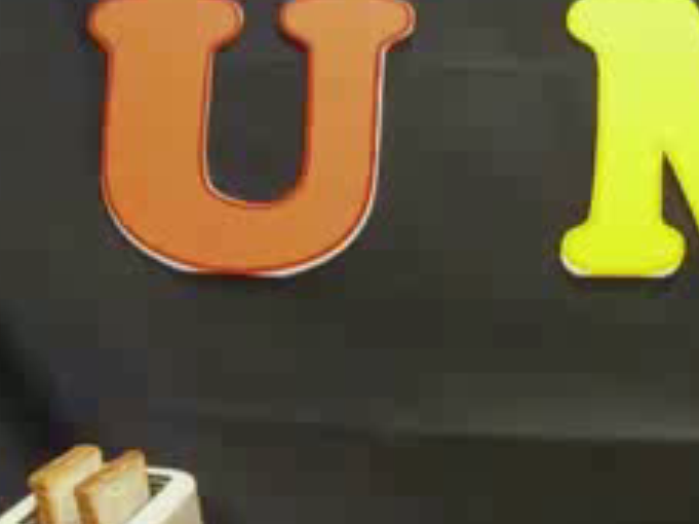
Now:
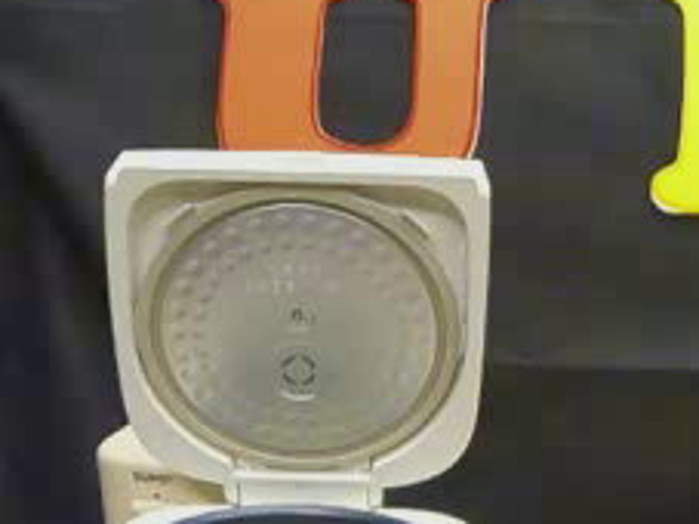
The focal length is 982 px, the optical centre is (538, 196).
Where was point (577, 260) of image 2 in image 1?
[480, 324]
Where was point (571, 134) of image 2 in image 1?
[476, 188]
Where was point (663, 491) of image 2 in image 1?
out of view
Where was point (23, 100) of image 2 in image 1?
out of view
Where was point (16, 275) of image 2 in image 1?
out of view
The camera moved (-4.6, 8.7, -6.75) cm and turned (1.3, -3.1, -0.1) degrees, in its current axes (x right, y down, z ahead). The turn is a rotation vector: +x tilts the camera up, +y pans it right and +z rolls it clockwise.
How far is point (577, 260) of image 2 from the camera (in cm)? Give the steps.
Match in image 1: (480, 324)
Lens distortion: too large to triangulate
Depth ≈ 98.5 cm
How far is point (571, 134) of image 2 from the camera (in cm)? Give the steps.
Match in image 1: (476, 188)
Lens distortion: too large to triangulate
Depth ≈ 99.2 cm
